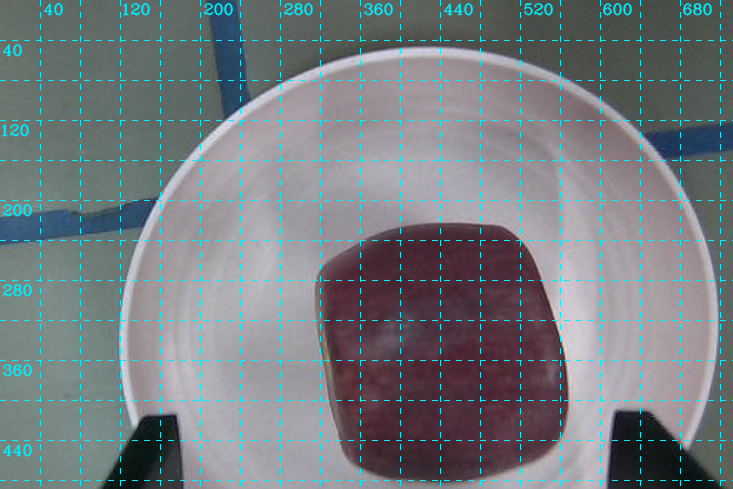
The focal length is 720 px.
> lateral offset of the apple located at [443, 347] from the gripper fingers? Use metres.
right by 0.013
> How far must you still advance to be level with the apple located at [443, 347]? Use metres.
0.017
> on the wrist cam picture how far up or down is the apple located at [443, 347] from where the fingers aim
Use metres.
up by 0.015
